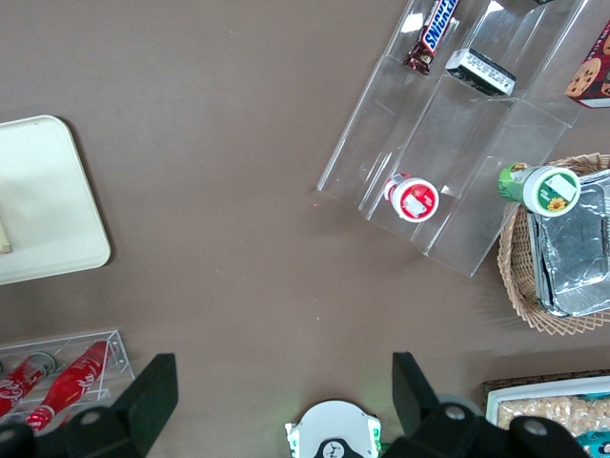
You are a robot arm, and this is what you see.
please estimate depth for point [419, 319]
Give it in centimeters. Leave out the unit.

69.3

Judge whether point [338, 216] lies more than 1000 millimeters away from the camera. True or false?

False

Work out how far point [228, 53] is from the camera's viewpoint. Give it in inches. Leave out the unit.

22.2

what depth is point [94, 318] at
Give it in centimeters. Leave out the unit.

67.4

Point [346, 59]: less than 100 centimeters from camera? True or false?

True

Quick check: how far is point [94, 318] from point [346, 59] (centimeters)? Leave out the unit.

60.8

